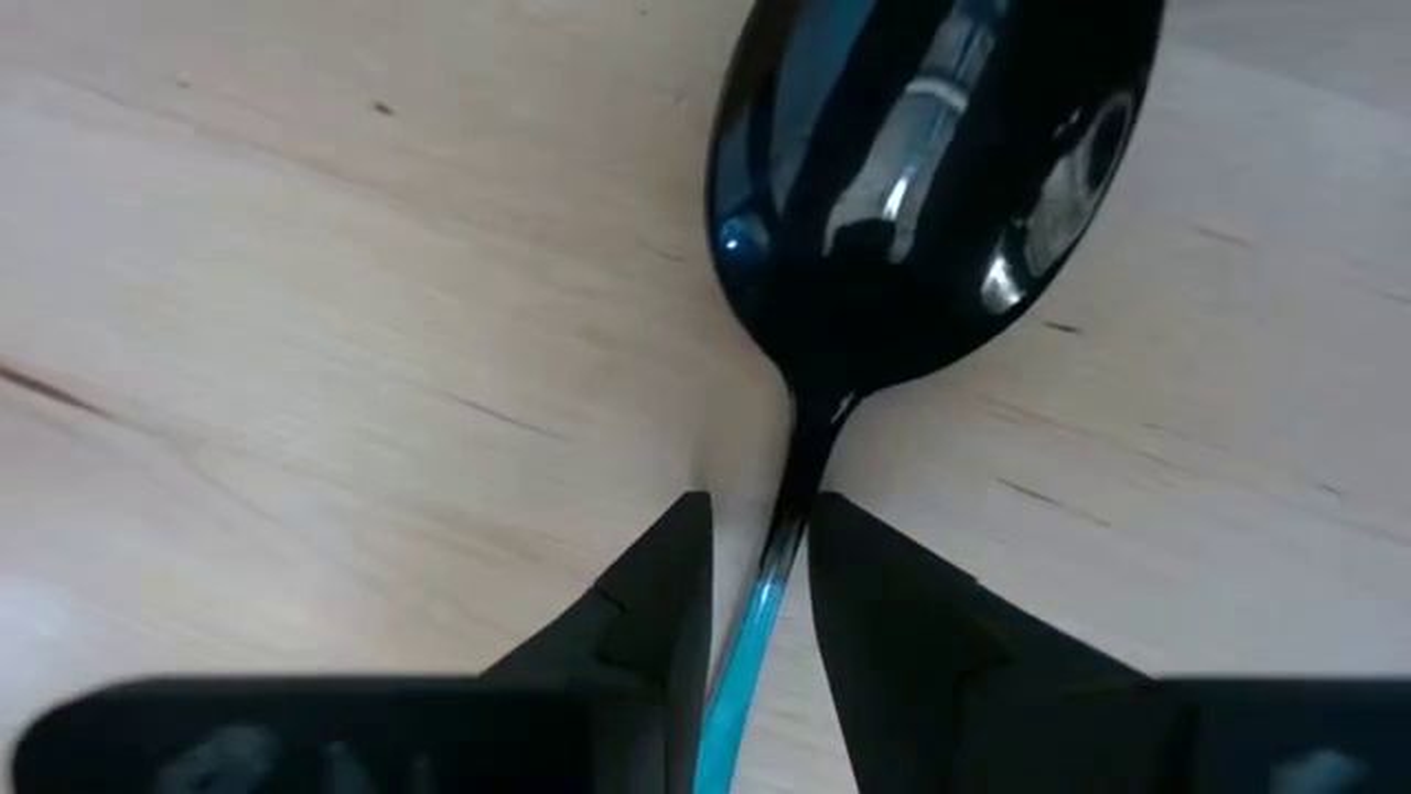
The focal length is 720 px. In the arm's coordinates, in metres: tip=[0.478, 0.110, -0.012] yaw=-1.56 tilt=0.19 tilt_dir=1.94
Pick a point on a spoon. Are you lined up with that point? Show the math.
Spoon: at (927, 177)
Spot straight below the gripper: (772, 519)
Offset right in the picture ≈ 0.015 m
Offset up in the picture ≈ 0.053 m
Picture right, in the arm's axes = (cos(yaw), sin(yaw)) = (cos(-1.56), sin(-1.56)) = (0.011, -1.000)
Picture up, in the arm's axes = (-sin(yaw), cos(yaw)) = (1.000, 0.011)
Move = offset right · picture right + offset up · picture up = 0.015 · (0.011, -1.000) + 0.053 · (1.000, 0.011) = (0.053, -0.014) m
Goal = tip + move = (0.478, 0.110) + (0.053, -0.014) = (0.531, 0.096) m
Distance to move = √(0.053² + (-0.014)²) = 0.055 m
Lined up (within 0.02 m)? 0.055 ≥ 0.02, so no
